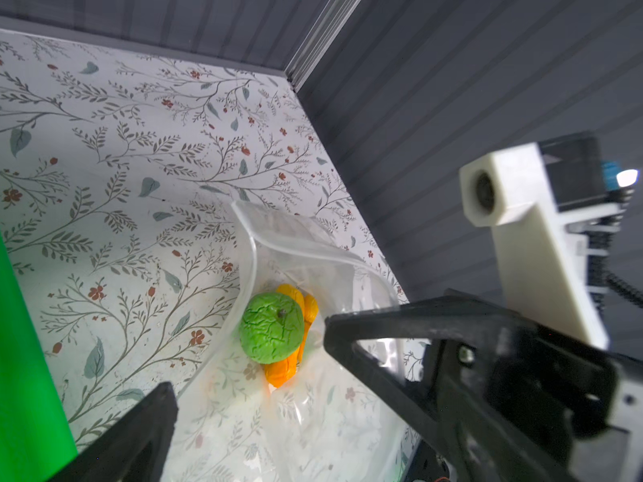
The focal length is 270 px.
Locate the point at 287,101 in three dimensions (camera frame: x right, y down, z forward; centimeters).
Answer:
(-7.6, -28.4, 58.8)

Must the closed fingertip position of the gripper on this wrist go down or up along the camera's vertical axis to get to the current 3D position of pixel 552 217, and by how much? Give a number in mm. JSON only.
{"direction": "up", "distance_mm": 60}

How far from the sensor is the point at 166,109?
384 mm

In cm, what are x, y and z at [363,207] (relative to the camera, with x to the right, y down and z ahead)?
(10.2, -7.6, 67.3)

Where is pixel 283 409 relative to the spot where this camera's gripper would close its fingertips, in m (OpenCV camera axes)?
(-0.042, 0.143, 0.236)

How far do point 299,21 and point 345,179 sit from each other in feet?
1.069

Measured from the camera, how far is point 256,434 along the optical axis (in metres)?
0.300

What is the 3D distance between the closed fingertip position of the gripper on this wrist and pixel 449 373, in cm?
7.3

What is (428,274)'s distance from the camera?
0.615m

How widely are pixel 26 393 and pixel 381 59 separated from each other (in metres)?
0.657

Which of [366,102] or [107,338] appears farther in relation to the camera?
[366,102]

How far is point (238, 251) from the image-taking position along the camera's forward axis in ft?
1.215

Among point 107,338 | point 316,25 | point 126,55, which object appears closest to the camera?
point 107,338

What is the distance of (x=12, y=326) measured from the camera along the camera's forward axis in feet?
0.489

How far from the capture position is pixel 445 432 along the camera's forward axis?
0.094 meters

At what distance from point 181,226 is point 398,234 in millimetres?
463

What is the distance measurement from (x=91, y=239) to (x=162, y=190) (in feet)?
0.317

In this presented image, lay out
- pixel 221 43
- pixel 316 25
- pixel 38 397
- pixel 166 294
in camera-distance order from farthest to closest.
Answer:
pixel 316 25, pixel 221 43, pixel 166 294, pixel 38 397

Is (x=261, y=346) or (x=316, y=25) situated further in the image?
(x=316, y=25)

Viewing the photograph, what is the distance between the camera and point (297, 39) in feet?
1.964

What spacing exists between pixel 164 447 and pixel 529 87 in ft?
1.918

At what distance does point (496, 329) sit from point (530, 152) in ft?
0.238

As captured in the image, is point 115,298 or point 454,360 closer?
point 454,360

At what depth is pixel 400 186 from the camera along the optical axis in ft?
1.976

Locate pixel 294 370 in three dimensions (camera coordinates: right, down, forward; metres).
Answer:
(-0.034, 0.147, 0.325)

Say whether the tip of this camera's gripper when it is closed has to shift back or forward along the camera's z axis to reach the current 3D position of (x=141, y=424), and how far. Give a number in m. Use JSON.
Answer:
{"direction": "back", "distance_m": 0.022}

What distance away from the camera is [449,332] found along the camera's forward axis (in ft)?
0.398
